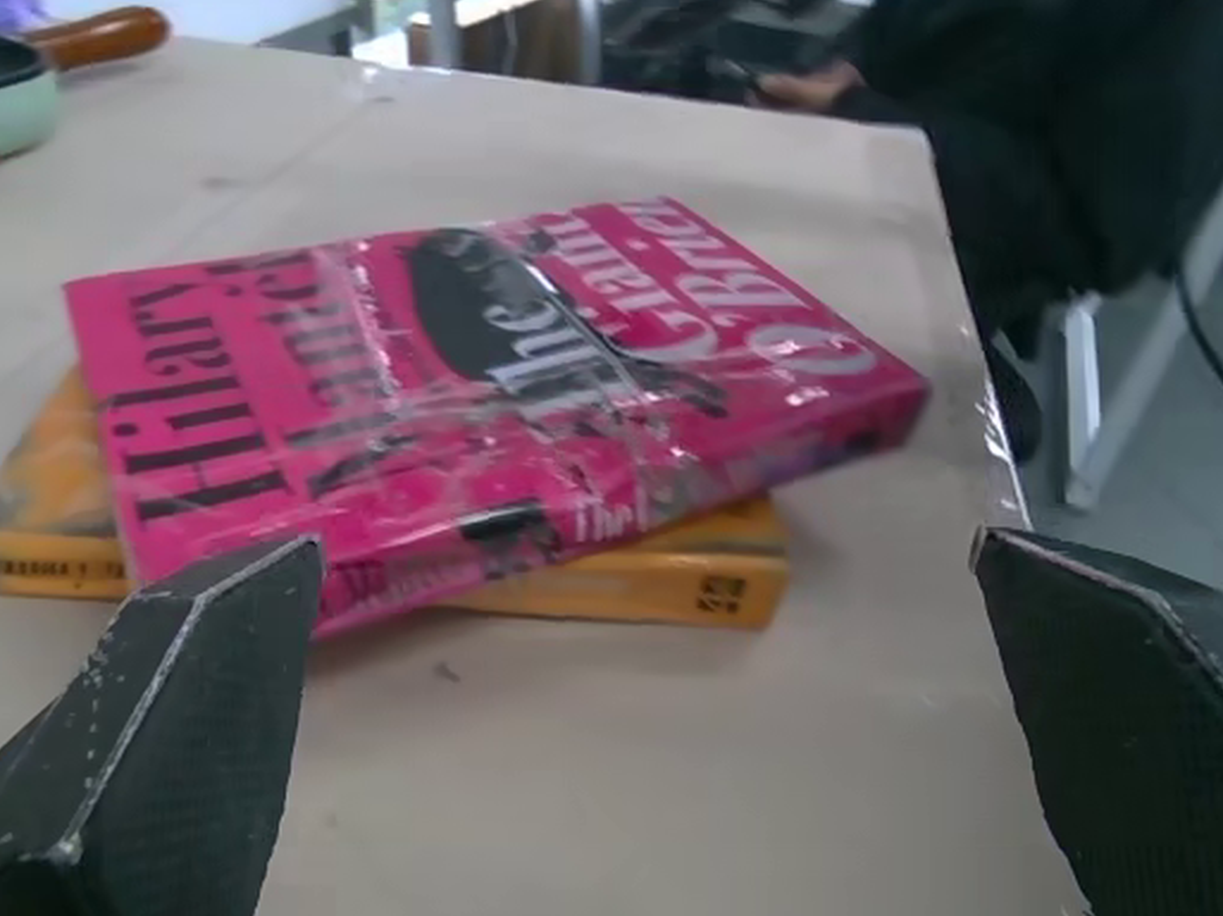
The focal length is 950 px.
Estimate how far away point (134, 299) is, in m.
0.29
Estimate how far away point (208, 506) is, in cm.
22.5
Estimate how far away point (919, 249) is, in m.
0.52
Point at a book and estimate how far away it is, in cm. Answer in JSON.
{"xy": [477, 406], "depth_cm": 26.2}
